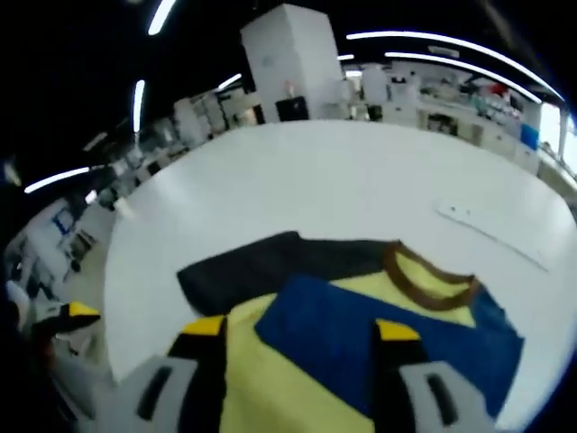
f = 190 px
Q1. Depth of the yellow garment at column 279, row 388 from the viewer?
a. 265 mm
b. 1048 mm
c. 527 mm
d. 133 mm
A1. d

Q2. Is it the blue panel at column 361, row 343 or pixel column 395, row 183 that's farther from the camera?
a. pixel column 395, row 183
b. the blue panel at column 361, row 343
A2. a

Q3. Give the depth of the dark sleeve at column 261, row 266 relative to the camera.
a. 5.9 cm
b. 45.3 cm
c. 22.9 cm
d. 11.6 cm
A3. c

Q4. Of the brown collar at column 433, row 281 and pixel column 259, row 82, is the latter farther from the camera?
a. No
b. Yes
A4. b

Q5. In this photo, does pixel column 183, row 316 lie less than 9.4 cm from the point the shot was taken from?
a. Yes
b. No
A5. b

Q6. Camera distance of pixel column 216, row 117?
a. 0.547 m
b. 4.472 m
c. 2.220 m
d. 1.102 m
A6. b

